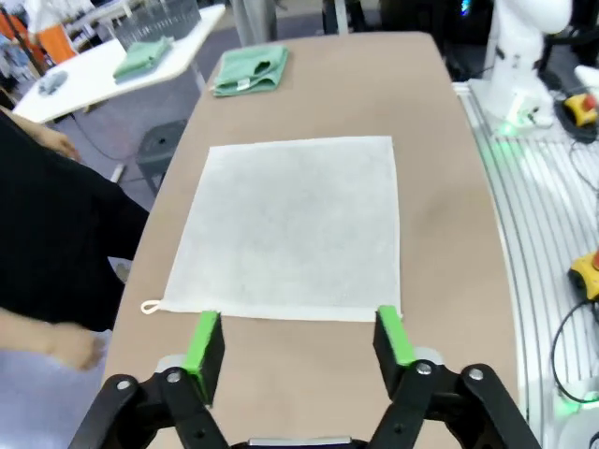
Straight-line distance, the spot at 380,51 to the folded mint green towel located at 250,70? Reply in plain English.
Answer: Just about 32.8cm.
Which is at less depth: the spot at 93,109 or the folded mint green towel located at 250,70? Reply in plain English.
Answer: The closer one is the folded mint green towel located at 250,70.
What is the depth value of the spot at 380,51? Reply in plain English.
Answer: Roughly 75.4cm.
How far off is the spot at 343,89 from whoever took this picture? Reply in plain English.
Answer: 68.9cm or so.
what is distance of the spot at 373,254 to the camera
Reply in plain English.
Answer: That's 47.2cm.
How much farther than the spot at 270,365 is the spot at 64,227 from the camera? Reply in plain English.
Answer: The spot at 64,227 is farther by 12.7cm.
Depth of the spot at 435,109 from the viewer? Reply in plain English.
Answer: 60.9cm.
